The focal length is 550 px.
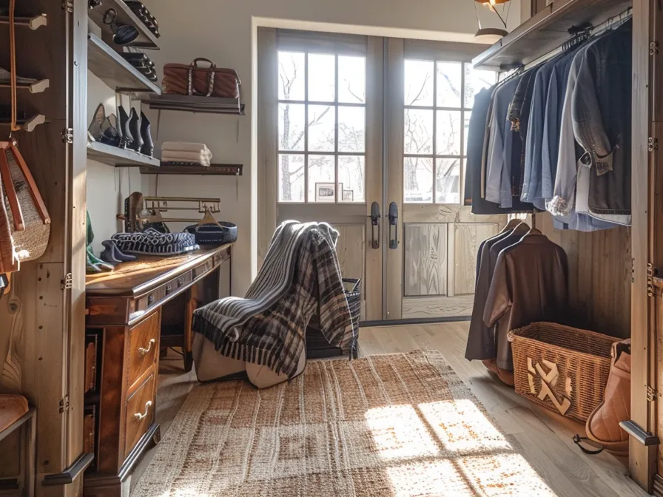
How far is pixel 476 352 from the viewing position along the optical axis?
269 cm

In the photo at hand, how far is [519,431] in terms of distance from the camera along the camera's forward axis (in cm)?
206

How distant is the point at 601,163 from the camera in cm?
192

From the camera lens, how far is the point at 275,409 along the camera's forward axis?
2428 millimetres

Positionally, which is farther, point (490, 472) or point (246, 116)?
point (246, 116)

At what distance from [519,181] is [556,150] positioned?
388 millimetres

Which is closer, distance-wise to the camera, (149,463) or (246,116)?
(149,463)

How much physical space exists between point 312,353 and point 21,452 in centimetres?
179

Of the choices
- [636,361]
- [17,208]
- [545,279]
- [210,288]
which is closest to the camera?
[17,208]

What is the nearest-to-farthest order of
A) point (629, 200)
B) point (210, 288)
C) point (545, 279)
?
1. point (629, 200)
2. point (545, 279)
3. point (210, 288)

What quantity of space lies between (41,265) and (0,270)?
8.8 inches

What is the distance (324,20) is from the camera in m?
3.77

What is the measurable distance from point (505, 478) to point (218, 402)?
1.35 metres

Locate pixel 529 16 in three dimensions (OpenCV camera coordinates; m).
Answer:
(1.16, -1.35, 3.04)

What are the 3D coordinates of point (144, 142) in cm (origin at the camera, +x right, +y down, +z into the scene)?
(-92, -54, 294)

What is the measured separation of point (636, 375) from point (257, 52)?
324 centimetres

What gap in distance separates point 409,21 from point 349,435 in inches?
114

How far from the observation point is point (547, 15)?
219cm

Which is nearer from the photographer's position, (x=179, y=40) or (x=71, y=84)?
(x=71, y=84)

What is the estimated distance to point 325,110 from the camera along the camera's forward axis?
3971mm

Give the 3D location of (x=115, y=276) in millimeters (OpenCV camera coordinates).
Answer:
(-679, 92, 1902)

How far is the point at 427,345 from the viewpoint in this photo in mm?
3431

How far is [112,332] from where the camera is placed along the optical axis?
1.68m
